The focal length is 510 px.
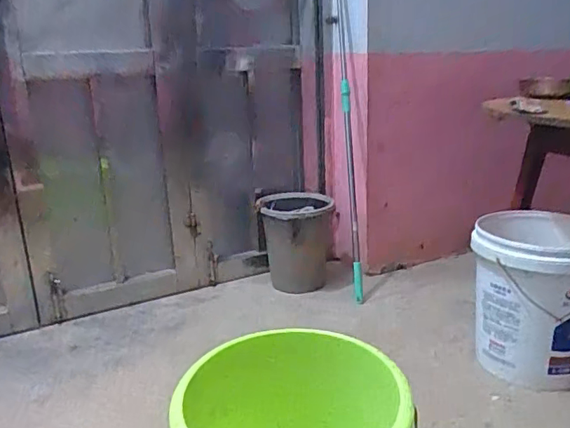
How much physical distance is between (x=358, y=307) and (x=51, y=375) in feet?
3.062

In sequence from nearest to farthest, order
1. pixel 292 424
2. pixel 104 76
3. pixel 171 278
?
pixel 292 424 < pixel 104 76 < pixel 171 278

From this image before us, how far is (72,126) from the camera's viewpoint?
55.83 inches

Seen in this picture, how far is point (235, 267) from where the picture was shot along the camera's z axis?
1.805 meters

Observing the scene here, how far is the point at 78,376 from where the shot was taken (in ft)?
4.407

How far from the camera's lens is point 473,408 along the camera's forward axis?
1197 millimetres

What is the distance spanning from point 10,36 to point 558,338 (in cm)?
150.3

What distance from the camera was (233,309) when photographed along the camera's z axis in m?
1.730

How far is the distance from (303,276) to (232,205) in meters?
0.346

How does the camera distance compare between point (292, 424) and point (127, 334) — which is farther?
point (127, 334)

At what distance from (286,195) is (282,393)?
1026 mm

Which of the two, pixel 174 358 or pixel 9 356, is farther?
pixel 174 358

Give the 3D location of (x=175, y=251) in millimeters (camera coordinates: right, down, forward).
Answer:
(-358, 123, 1685)

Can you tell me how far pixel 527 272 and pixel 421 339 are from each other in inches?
17.53

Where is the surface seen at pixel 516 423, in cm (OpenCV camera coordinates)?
(51.4, 46.5, 114.9)

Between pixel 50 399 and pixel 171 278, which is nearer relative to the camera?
pixel 50 399

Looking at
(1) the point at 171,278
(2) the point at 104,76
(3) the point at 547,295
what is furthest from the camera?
(1) the point at 171,278

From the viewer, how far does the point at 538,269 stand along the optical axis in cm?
118.7

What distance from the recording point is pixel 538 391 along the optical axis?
121.9 centimetres

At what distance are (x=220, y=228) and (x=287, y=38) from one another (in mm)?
667

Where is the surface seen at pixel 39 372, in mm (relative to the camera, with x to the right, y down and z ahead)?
(-639, 411, 1341)

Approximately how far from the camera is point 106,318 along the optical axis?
1549 mm

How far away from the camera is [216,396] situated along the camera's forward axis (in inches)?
34.38
